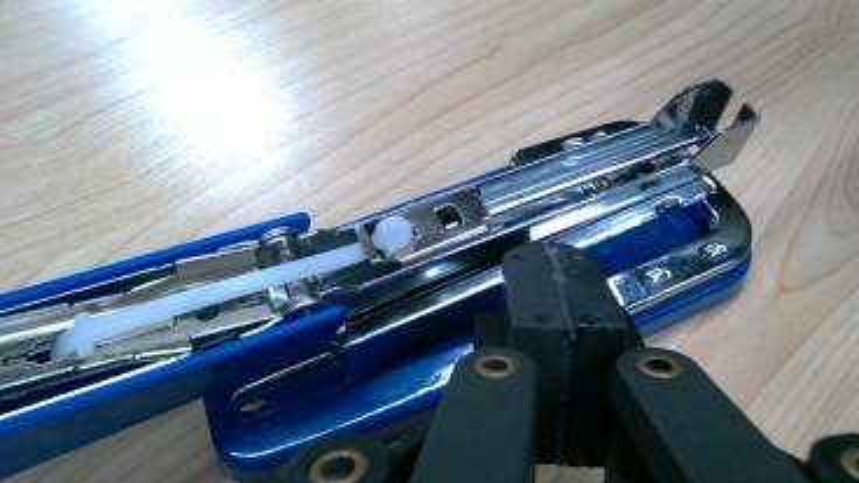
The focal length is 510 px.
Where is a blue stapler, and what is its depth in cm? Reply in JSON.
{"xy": [290, 320], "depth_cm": 8.7}
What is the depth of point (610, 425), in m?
0.074
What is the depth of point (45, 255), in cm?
12.5
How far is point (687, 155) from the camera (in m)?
0.124
